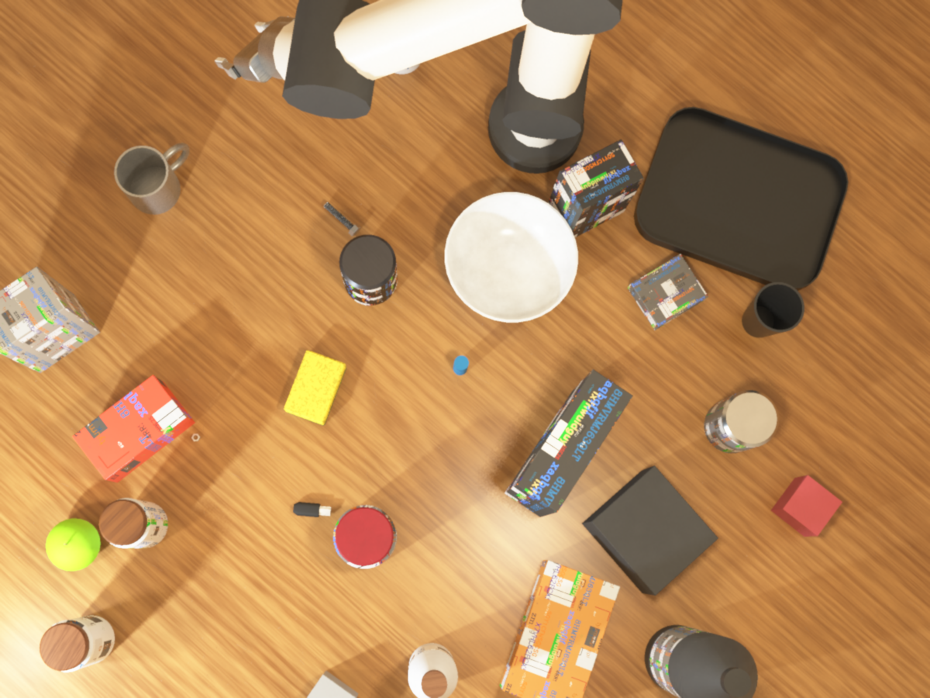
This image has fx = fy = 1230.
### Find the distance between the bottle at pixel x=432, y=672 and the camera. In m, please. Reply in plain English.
About 1.39 meters from the camera.

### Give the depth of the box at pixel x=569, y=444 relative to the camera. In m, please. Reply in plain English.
Depth: 1.46 meters.

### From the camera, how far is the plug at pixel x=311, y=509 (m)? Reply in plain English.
It's 1.63 meters away.

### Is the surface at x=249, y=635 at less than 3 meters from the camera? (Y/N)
Y

